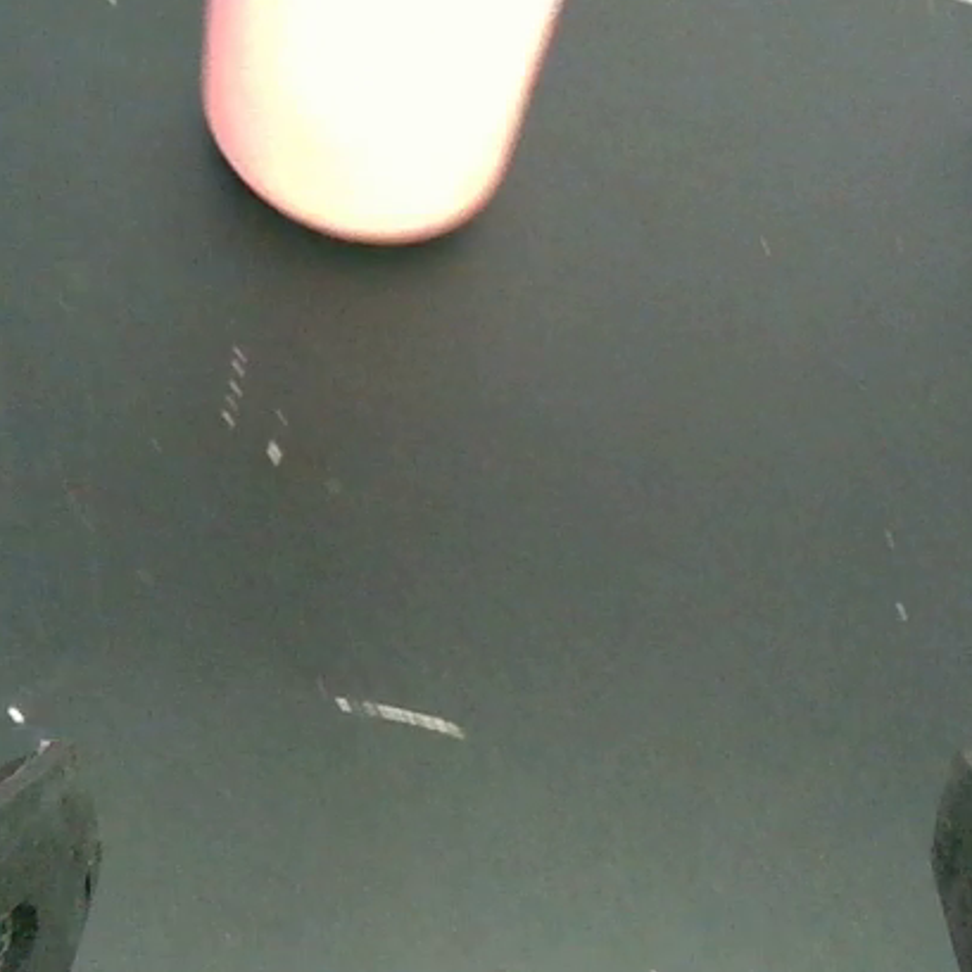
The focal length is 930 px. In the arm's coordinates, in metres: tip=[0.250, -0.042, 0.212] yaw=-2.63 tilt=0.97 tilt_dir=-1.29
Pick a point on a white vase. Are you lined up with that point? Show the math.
White vase: pixel (376, 34)
Where the gripper would land if lowered straight down: (291, 905)
Error right in the image: about -0.014 m, after correcting for the viewing angle (in raw pixels, the point is right of the landing spot)
Error up in the image: about 0.240 m
Image right, in the arm's axes = (cos(yaw), sin(yaw)) = (cos(-2.63), sin(-2.63)) = (-0.872, -0.490)
Image up, in the arm's axes = (-sin(yaw), cos(yaw)) = (0.490, -0.872)
Move = error right * image right + error up * image up = -0.014 * (-0.872, -0.490) + 0.240 * (0.490, -0.872) = (0.130, -0.202) m
Target = tip + move = (0.250, -0.042) + (0.130, -0.202) = (0.380, -0.244) m
Distance to move = sqrt(0.130^2 + (-0.202)^2) = 0.240 m
Lined up (within 0.02 m)? 0.240 >= 0.02, so no
